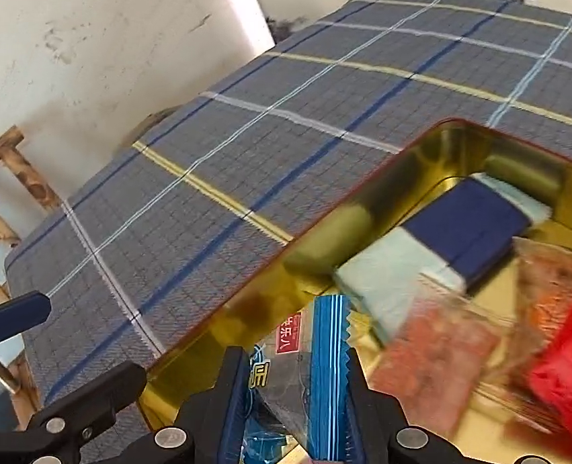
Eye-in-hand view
Q: Depth reading at the crowded gold tin located at x=462, y=133? [mm]
A: 228
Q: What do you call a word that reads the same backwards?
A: A word that reads the same backwards is called a palindrome.
Q: Along the viewing direction, how far away is the spot at x=515, y=283? [mm]
A: 199
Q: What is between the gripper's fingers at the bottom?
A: It is a shiny blue and silver wrapped packet.
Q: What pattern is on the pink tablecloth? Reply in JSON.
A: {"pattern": "plaid", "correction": "the tablecloth is dark grey-blue, not pink"}
Q: Going by depth from the camera, is the spot at x=406, y=369 the nearer one relative to the spot at x=304, y=413? Yes or no?
A: No
Q: Quick one: depth of the spot at x=186, y=256? [mm]
A: 296
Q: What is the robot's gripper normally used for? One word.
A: Grasping
